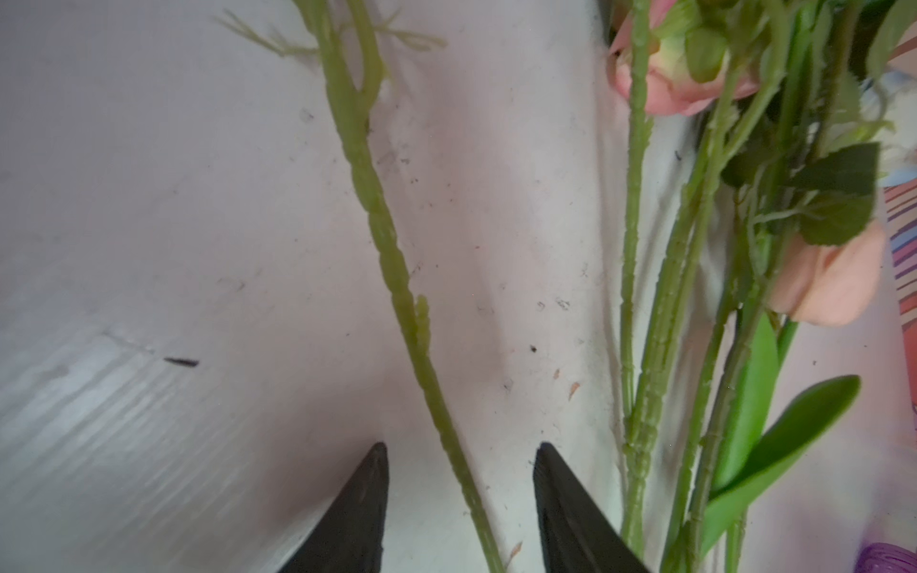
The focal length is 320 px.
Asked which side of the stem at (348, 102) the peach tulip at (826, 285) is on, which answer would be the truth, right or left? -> right
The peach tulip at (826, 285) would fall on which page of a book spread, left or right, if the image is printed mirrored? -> left
